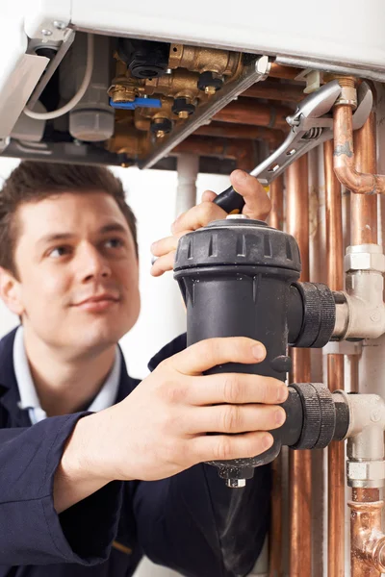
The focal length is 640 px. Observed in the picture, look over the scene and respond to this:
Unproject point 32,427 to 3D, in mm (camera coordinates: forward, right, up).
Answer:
(642, -160, -139)

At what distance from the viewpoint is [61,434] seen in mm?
594

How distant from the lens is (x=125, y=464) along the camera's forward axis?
0.51 meters

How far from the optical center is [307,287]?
22.8 inches

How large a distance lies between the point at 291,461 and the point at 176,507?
248 mm

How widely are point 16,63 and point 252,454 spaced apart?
1.19 feet

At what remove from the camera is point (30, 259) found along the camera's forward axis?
1055mm

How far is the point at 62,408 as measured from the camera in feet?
3.53

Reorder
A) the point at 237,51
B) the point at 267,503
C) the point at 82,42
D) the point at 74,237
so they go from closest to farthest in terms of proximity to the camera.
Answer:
1. the point at 237,51
2. the point at 82,42
3. the point at 267,503
4. the point at 74,237

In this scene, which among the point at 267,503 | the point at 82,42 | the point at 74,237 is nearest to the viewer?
the point at 82,42

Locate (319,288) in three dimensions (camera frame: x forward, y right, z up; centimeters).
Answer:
(58, 11, 0)

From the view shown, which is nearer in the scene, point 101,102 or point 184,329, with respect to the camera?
point 101,102

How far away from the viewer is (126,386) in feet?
3.47

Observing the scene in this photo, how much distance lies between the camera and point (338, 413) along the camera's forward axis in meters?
0.60

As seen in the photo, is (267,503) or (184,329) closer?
(267,503)

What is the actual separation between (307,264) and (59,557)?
1.42 feet

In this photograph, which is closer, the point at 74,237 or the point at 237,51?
the point at 237,51

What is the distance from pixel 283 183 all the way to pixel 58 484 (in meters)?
0.50

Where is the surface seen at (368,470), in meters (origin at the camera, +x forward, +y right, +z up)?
(0.60, 0.16, -0.17)

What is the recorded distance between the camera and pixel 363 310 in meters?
0.61

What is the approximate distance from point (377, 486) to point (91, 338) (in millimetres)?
575

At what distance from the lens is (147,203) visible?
3.57ft

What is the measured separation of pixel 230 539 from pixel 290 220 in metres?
0.46
